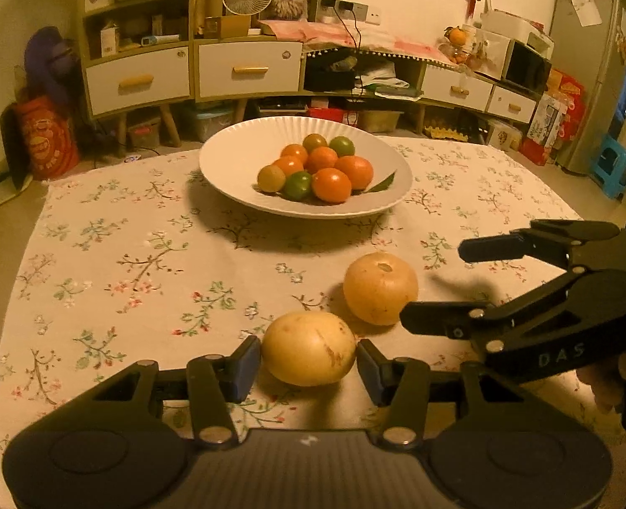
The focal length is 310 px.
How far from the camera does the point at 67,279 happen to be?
0.642 feet

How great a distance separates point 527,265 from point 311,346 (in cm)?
26.9

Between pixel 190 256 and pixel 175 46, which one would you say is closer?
pixel 190 256

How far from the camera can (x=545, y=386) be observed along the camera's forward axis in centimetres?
17.3

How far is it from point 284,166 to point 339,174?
0.188 feet

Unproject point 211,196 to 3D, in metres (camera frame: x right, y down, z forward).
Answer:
(-0.100, -0.059, 0.294)

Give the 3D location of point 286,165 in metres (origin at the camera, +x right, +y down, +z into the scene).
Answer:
(-0.026, -0.086, 0.290)

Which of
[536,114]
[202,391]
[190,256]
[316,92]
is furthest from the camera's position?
[536,114]

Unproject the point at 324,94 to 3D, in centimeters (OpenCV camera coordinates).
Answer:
(4.6, -61.8, 109.2)

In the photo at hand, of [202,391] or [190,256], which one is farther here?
[190,256]

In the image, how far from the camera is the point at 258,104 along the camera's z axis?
3.553 ft

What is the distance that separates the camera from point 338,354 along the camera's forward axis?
0.140 metres

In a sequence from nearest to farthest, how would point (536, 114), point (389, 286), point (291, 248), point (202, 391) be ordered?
1. point (202, 391)
2. point (389, 286)
3. point (291, 248)
4. point (536, 114)

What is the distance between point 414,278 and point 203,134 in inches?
43.71

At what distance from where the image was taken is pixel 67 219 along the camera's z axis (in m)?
0.248

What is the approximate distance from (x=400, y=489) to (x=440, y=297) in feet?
0.688

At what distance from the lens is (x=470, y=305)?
131 mm

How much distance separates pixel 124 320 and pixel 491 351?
0.213m

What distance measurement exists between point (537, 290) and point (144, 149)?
4.106 ft

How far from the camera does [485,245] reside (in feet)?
0.680

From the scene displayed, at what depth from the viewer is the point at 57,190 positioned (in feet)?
0.920

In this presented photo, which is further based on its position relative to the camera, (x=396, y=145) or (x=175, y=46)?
(x=175, y=46)

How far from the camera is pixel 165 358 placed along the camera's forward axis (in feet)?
0.555
